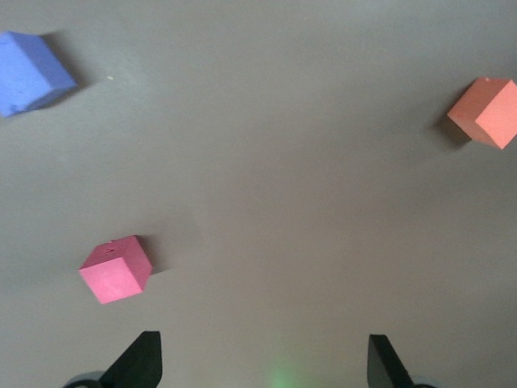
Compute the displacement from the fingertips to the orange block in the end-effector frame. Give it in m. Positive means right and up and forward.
(0.256, 0.170, 0.267)

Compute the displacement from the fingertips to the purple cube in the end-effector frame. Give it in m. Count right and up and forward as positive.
(-0.247, 0.193, 0.198)

